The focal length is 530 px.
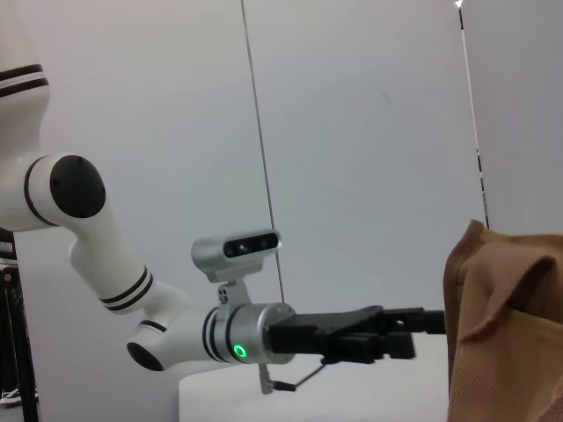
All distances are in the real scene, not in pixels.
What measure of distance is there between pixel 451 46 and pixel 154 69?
1.756 ft

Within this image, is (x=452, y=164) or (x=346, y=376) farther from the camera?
(x=452, y=164)

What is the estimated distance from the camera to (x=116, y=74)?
0.86 metres

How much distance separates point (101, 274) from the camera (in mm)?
539

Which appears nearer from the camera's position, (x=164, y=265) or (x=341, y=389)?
(x=341, y=389)

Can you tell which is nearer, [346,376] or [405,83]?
[346,376]

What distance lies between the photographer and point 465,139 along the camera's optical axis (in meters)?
0.99

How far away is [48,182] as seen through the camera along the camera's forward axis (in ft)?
1.59

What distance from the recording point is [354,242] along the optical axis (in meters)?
0.94

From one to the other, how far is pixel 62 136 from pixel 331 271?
48.9 cm

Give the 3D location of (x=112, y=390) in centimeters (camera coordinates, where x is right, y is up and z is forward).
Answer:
(-26.1, -26.6, 80.1)

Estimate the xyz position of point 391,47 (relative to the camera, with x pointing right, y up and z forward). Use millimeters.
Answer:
(187, 296, 962)

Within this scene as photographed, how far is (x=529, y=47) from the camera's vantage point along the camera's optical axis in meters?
0.85

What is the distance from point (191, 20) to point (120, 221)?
350 mm

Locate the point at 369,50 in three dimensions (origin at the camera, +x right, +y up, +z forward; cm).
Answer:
(14.7, 28.9, 95.3)

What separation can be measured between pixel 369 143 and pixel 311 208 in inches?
6.23

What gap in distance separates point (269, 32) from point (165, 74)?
19.2cm

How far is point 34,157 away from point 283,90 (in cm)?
49.8

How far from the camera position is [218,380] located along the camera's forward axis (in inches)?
31.93

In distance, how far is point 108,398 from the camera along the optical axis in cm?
80.0

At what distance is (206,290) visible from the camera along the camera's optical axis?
0.88 meters
